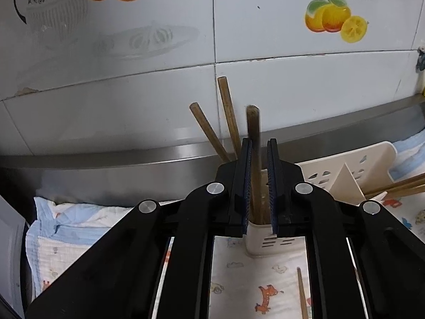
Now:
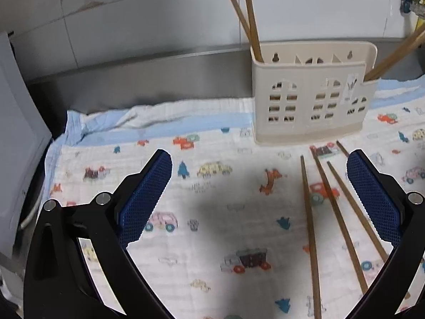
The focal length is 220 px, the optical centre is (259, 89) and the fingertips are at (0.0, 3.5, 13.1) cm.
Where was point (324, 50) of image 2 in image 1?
[333, 163]
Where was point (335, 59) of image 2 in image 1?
[344, 169]
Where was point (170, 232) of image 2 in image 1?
out of view
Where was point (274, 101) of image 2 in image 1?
[270, 240]
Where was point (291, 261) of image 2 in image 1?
out of view
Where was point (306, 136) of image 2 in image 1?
[303, 248]
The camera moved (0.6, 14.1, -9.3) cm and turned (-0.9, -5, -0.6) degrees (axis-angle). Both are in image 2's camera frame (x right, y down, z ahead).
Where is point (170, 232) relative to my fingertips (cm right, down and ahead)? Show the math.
Match in image 1: out of view, so can't triangulate
Depth by eye ≈ 20.9 cm
Right of the camera ≈ -10.7 cm
Down from the camera ≈ 17.2 cm
From the fingertips = (right, down, depth) - fingertips = (-10.7, 17.2, 20.9) - (0.0, 3.5, 13.1) = (-10.7, 13.7, 7.8) cm
Between the fingers? no
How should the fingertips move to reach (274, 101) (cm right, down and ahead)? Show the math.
Match in image 1: (270, 240)
Lens distortion: too large to triangulate
Depth by eye ≈ 29.0 cm
Right of the camera = (x - centre x) * depth / focal length = (274 - 259) * 29.0 / 220 = 2.0 cm
Down from the camera = (y - centre y) * depth / focal length = (101 - 89) * 29.0 / 220 = 1.6 cm
From the fingertips = (right, down, depth) - fingertips = (2.0, 1.6, 29.0) - (0.0, 3.5, 13.1) = (2.0, -1.9, 15.9) cm
Between the fingers? no
